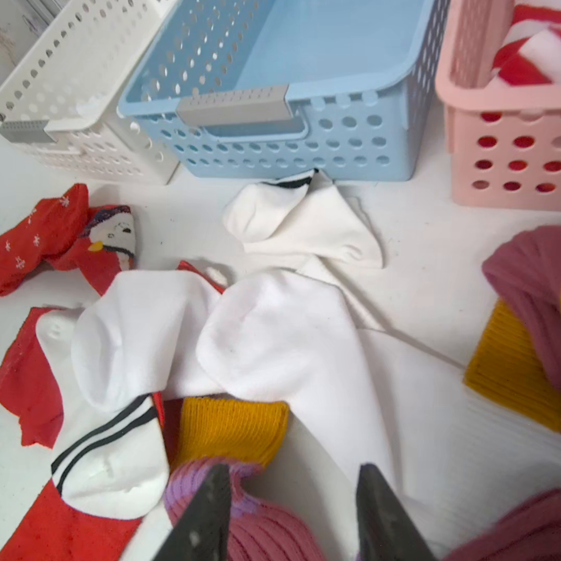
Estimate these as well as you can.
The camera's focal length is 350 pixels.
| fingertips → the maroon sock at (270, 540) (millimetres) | 92 |
